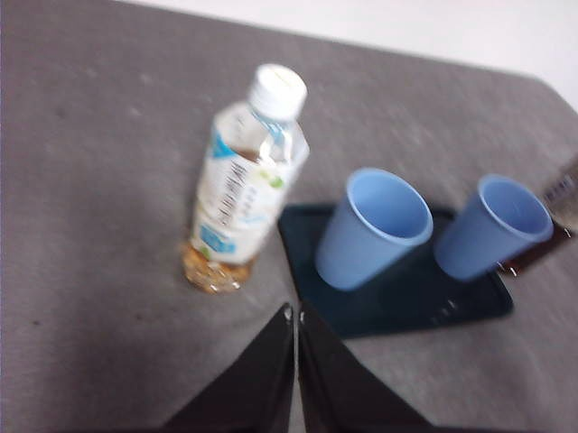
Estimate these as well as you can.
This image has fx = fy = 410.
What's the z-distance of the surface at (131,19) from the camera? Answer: 58.4 centimetres
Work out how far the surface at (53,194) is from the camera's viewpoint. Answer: 37.9 centimetres
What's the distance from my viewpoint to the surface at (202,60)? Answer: 58.0 centimetres
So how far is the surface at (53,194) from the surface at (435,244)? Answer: 41.8 centimetres
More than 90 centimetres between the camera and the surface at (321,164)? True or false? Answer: False
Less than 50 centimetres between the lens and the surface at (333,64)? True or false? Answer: False
